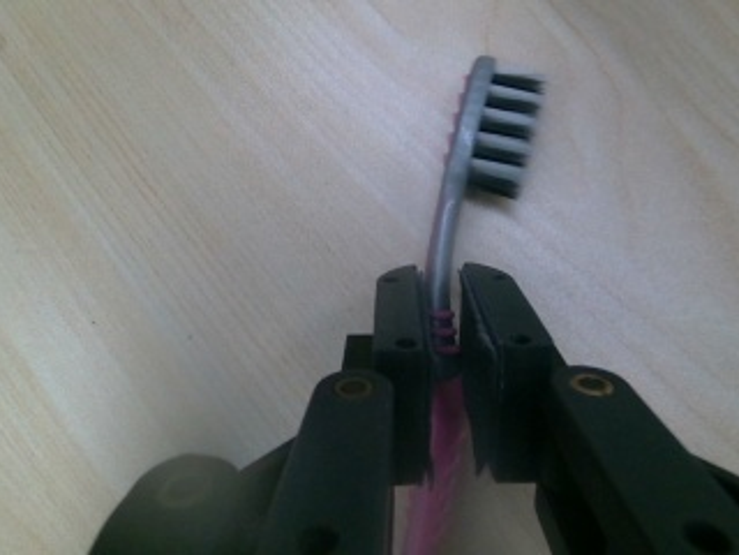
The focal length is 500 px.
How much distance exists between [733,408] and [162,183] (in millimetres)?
141

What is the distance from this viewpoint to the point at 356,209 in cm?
11.9

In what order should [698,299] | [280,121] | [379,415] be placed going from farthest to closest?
[280,121] > [698,299] > [379,415]

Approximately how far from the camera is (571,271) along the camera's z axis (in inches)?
4.31

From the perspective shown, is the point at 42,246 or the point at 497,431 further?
the point at 42,246

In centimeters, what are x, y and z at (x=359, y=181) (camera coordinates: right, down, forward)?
(-0.2, -2.3, 12.0)

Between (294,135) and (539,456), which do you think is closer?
(539,456)

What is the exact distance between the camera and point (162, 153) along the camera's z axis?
0.129 metres

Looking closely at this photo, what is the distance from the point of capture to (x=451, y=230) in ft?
0.370

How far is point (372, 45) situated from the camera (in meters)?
0.122

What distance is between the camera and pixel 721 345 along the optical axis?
0.337ft

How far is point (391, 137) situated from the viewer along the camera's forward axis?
0.392 ft

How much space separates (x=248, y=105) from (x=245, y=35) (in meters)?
0.018

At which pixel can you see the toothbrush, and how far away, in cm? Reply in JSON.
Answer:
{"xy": [451, 232], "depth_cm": 11.3}

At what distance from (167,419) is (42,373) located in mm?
35

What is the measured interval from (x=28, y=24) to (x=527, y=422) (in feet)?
0.529

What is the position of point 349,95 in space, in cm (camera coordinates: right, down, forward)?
(-0.5, -4.4, 12.2)

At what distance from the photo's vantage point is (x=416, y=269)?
0.375 ft
